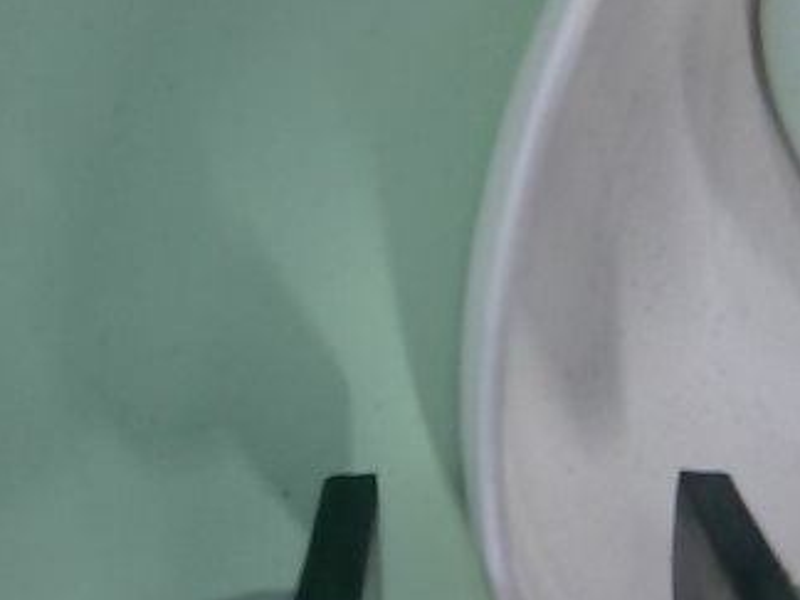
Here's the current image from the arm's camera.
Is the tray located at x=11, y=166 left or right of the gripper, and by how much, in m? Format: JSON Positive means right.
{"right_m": -0.061}
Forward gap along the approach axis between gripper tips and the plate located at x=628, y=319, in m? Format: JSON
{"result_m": 0.032}
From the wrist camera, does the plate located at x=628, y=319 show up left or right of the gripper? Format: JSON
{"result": "right"}
